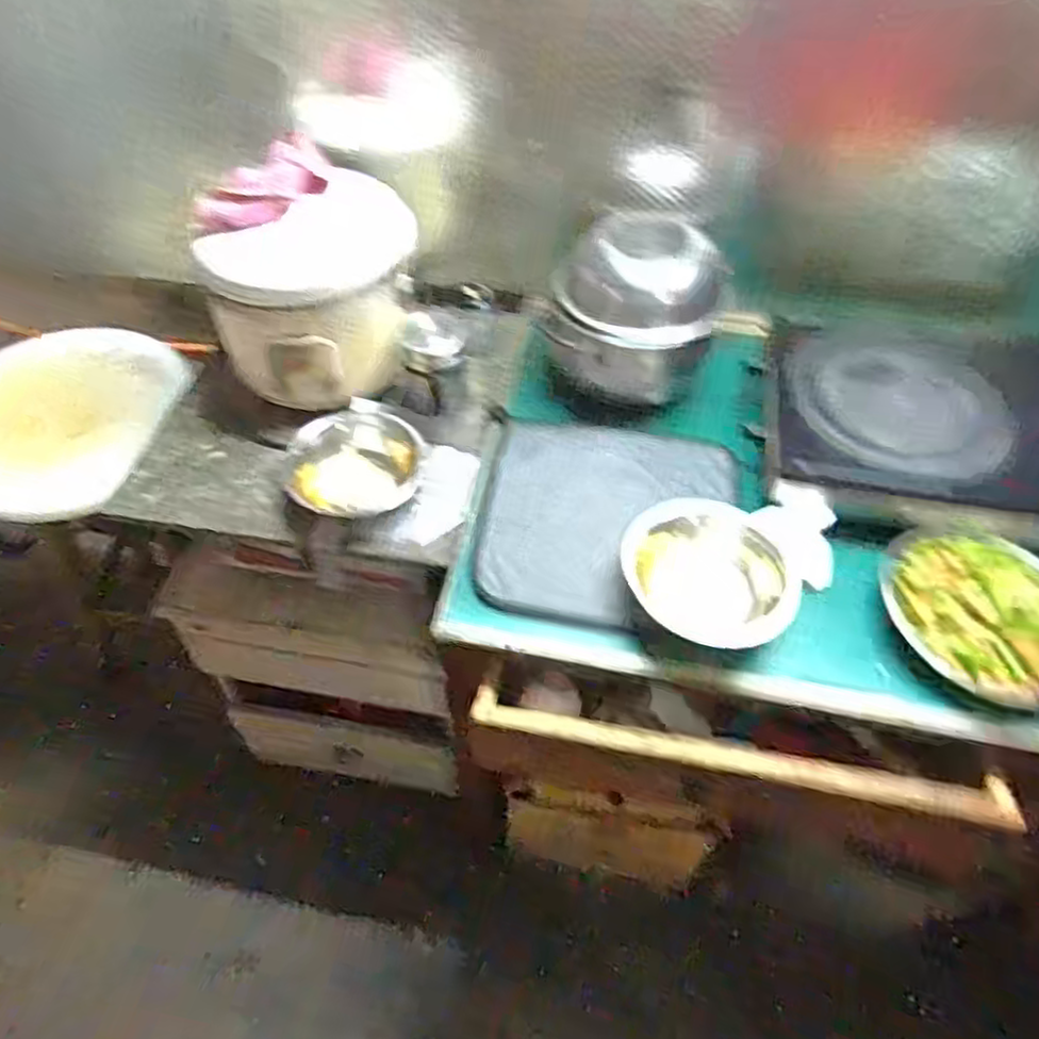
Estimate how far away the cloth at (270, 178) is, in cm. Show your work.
Edge pixels: (195, 231), (322, 153)
Physical span ~ 17.6 cm
Span in pixels = sqrt((322 - 195)**2 + (231 - 153)**2) = 149 px
Focal length ~ 760 px
Depth = focal length * physical span / span in pixels = 760 * 17.6 / 149 = 89.8 cm
